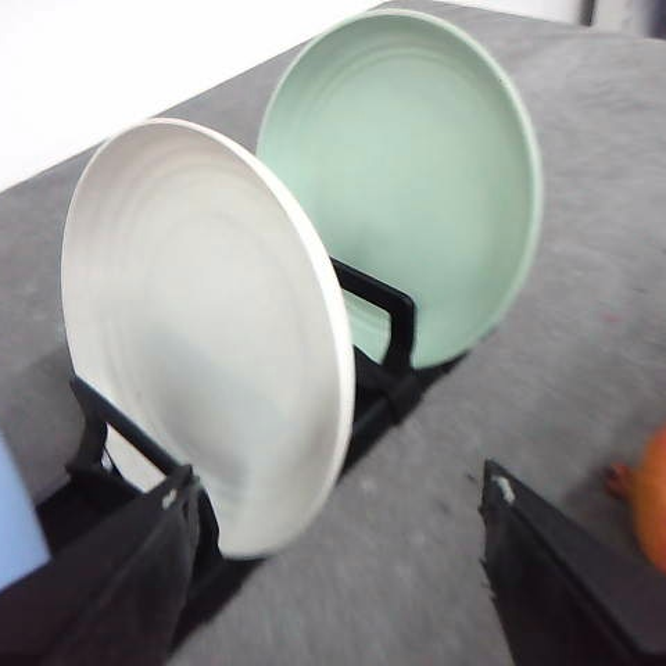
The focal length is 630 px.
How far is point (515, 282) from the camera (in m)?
0.325
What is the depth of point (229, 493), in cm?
31.7
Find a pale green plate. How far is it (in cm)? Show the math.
Location: (397, 135)
Edge pixels: (320, 36), (515, 293)
Size in the image = √((515 − 320)² + (293 − 36)²) = 323 px
Actual size ≈ 19.0 cm
Depth = focal length × actual size / size in the image = 630 × 19.0 / 323 = 37.1 cm
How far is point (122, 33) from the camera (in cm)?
64.3
